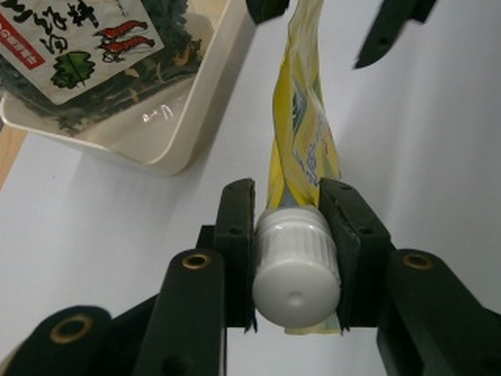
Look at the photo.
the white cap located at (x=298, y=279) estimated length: 3cm
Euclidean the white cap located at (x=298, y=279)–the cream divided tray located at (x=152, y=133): 29cm
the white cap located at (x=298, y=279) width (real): 2cm
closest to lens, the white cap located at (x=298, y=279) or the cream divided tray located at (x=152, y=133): the white cap
